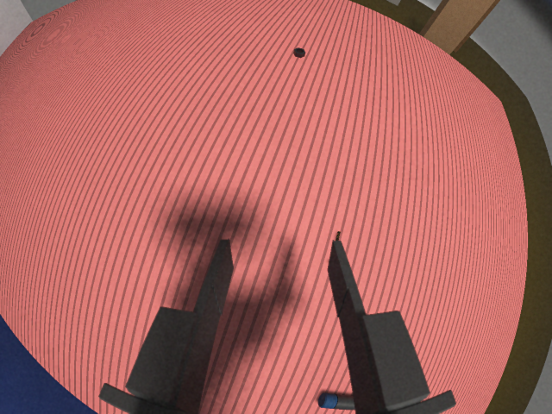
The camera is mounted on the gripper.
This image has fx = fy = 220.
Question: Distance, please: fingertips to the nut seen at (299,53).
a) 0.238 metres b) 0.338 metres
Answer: a

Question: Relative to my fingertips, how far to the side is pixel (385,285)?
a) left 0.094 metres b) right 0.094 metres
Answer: b

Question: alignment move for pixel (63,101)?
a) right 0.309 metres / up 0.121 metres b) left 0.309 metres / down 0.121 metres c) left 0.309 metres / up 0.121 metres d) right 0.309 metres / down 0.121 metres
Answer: c

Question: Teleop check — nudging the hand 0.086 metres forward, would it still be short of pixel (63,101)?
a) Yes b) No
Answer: a

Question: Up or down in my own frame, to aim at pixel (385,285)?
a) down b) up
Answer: a

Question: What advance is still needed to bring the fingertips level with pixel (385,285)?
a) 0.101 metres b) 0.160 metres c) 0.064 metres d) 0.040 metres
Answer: d

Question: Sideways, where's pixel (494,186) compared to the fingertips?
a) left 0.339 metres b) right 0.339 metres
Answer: b

